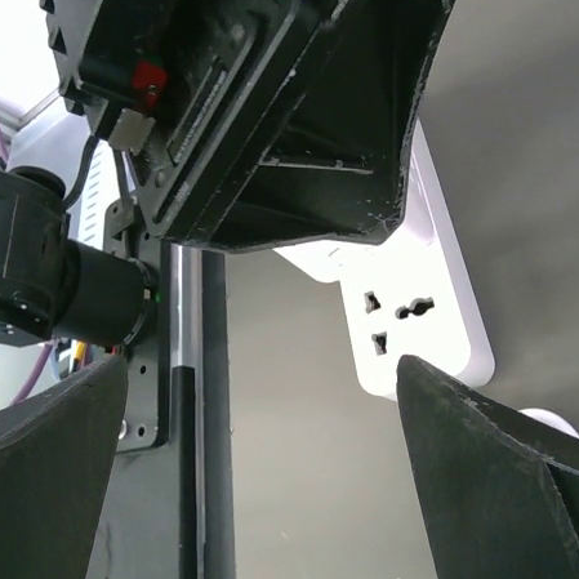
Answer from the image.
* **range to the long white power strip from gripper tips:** 3 inches.
